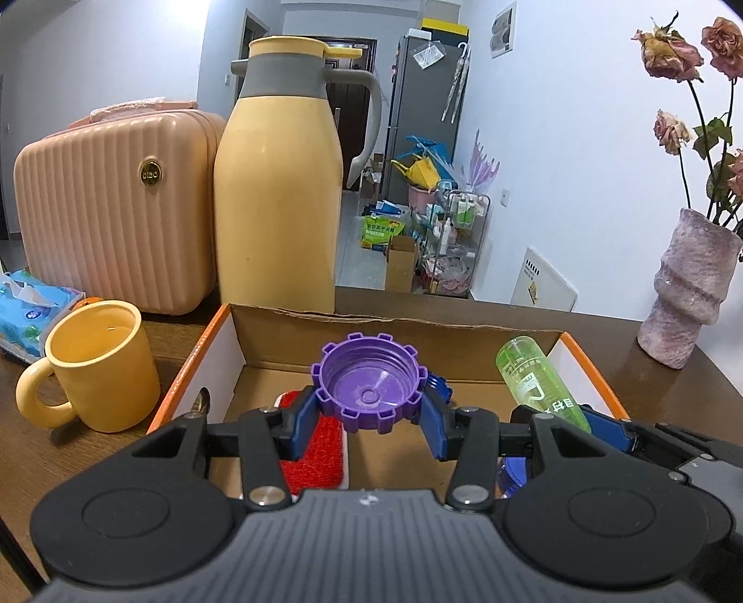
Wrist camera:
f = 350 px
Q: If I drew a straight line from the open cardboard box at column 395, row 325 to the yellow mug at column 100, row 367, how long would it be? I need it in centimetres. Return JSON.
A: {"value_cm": 24.4}
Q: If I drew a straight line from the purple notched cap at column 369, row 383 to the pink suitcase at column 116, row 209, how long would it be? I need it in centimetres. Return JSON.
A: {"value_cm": 32.3}
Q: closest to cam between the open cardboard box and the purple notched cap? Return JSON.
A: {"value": "purple notched cap"}
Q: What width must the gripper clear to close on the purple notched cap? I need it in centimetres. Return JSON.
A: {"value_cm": 5.0}
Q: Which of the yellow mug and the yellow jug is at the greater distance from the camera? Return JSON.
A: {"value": "yellow jug"}
